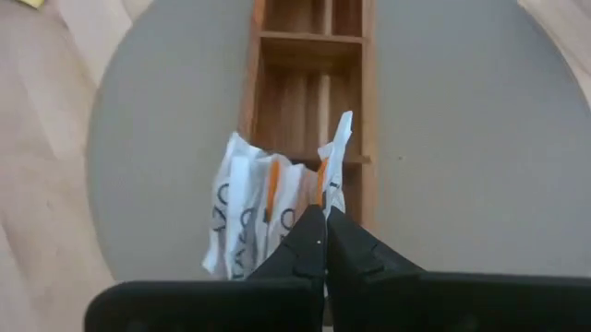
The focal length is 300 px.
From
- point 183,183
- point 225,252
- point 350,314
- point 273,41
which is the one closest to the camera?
point 350,314

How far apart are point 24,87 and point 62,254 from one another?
0.132 meters

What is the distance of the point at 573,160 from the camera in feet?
0.722

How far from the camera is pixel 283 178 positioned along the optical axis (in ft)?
0.444

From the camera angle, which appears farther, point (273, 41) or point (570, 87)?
point (570, 87)

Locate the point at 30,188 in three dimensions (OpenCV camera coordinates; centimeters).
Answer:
(-18.3, 1.5, 20.8)

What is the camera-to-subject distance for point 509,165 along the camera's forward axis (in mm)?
218

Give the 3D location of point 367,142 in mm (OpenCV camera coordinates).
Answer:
(43, -14, 170)

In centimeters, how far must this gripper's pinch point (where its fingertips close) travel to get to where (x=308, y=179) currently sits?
3.0

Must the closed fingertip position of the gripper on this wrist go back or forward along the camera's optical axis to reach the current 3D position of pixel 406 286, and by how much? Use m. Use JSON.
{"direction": "back", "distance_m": 0.065}

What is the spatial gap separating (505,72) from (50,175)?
35.2 cm

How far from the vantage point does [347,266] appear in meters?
0.069

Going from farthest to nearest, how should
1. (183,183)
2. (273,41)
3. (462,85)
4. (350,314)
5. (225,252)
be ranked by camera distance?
1. (462,85)
2. (183,183)
3. (273,41)
4. (225,252)
5. (350,314)

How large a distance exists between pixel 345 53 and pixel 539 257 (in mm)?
191

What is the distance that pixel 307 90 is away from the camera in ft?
0.725

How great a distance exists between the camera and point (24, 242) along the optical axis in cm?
19.9

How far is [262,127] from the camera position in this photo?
21.2cm

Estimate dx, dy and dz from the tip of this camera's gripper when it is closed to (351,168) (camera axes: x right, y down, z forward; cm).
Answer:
(2.2, -1.8, 5.8)

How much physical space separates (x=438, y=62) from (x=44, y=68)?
0.308 meters

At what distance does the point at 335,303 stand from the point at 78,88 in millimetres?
247

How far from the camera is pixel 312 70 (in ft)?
0.703

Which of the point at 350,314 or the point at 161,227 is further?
the point at 161,227

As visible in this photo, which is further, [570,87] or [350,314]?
[570,87]

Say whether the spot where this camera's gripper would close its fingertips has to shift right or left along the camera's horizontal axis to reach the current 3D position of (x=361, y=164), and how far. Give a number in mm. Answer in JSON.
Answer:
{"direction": "right", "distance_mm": 27}

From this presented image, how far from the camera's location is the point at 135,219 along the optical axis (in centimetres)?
20.2

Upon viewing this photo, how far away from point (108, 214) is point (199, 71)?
0.400 ft

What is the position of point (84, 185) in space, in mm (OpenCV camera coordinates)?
(-146, 13, 208)
